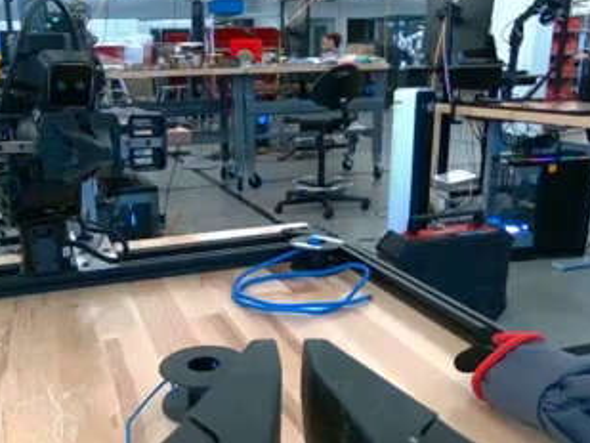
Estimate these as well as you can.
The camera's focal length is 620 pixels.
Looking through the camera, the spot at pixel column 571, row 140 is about 3.69 m away.
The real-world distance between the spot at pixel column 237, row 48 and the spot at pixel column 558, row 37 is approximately 2.41 m.
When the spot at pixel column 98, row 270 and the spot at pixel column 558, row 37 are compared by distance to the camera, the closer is the spot at pixel column 98, row 270.
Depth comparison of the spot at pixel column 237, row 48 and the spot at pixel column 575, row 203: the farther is the spot at pixel column 237, row 48.
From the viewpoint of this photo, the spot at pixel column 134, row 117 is 0.60 m away.
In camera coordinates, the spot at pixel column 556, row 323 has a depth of 2.66 m.
